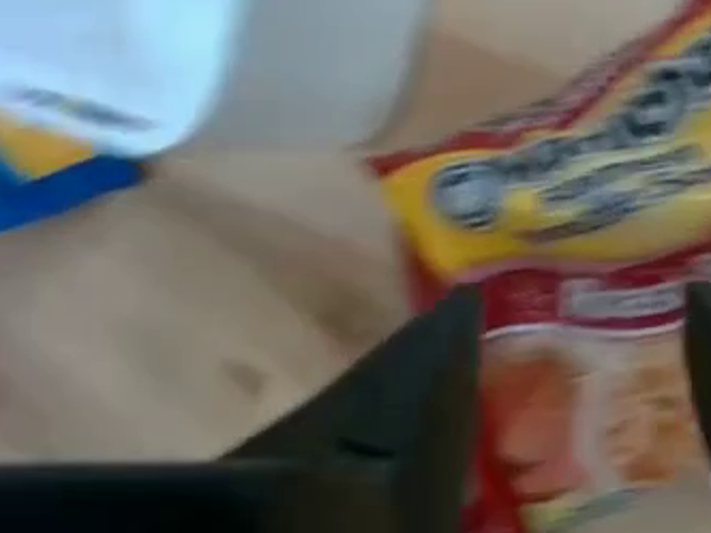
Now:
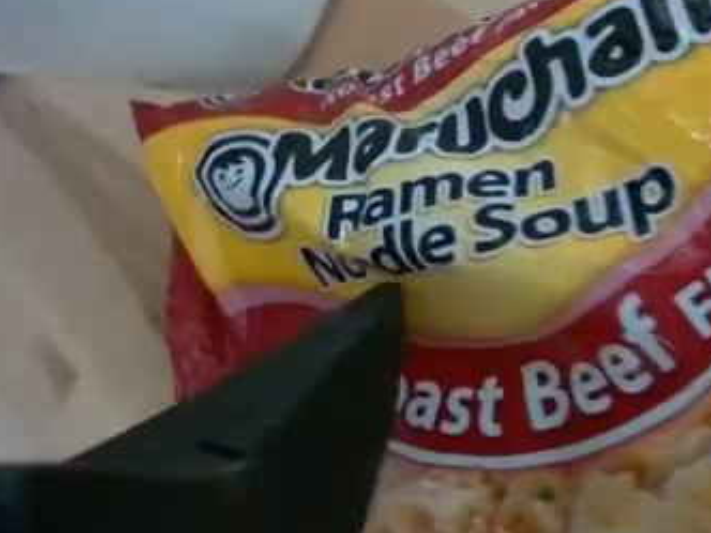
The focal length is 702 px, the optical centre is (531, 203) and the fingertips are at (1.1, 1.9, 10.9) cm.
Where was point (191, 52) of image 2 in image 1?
[347, 119]
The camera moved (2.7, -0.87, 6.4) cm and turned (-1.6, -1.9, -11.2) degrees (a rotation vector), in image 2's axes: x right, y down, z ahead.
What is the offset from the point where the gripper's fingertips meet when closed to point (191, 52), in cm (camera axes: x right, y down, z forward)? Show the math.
Match in image 1: (347, 119)
Lens distortion: small
With the camera's turn undone = (347, 119) rotated by (1.6, 1.9, 11.2) degrees = (392, 68)
Shift in x = 392 - 191 = 201 px
Pixels from centre = 392 - 531 = -139 px
Depth = (focal length × move right - pixels from centre × move ahead) / shift = (702 × 2.7 - (-139) × 6.4) / 201 = (1895.4 - (-889.6)) / 201 = 2785 / 201 = 13.9 cm
Right of the camera = (x - centre x) × depth / focal length = (191 - 531) × 13.9 / 702 = -6.7 cm
Down from the camera = (y - centre y) × depth / focal length = (52 - 203) × 13.9 / 702 = -3.0 cm
Offset = (right, down, depth) - fingertips = (-6.7, -3.0, 13.9) - (1.1, 1.9, 10.9) = (-7.8, -4.9, 3.0) cm
Between the fingers? no
